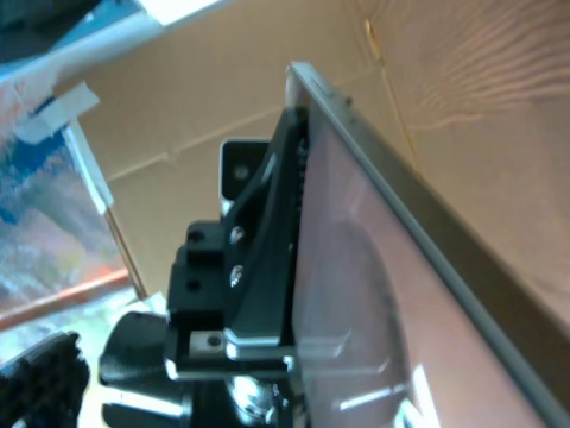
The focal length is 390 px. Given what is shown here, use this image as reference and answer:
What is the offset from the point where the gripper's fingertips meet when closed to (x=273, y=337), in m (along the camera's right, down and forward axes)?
(0.004, 0.007, 0.036)

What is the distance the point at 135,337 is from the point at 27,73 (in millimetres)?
728

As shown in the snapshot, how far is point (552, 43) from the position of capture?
293 millimetres

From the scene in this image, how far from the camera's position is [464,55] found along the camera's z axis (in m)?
0.414

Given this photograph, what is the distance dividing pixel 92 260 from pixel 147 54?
1.398 feet

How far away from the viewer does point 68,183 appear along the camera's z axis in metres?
0.741

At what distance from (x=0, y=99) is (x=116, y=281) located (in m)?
0.431

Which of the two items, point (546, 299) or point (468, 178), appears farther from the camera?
point (468, 178)

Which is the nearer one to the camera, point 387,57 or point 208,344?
point 208,344

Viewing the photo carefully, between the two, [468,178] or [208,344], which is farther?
[468,178]

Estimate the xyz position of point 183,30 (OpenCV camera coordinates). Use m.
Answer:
(-0.187, -0.337, 0.690)

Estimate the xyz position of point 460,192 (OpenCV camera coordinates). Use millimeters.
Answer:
(247, -31, 568)

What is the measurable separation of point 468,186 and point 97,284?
2.303 feet

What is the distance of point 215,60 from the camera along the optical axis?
2.292 feet

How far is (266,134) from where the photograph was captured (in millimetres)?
720

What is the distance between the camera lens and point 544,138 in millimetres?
342

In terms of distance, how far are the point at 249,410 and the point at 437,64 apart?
18.04 inches

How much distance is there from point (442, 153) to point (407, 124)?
0.126 meters

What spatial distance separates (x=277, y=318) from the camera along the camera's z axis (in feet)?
0.420

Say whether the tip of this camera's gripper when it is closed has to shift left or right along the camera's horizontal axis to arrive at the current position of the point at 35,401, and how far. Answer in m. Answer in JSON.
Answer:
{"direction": "left", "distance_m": 0.040}

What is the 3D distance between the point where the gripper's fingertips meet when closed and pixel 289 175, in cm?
5.6

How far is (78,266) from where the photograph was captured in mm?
767

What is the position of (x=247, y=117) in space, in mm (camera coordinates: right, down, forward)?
(-71, -180, 714)

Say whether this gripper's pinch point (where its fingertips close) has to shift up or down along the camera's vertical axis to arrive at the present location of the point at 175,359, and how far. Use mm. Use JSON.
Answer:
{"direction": "down", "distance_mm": 24}

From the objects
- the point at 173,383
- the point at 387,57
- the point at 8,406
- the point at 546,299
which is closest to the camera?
the point at 8,406

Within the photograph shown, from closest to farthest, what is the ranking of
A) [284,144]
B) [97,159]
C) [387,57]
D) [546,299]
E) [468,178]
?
1. [284,144]
2. [546,299]
3. [468,178]
4. [387,57]
5. [97,159]

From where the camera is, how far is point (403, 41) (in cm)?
56.5
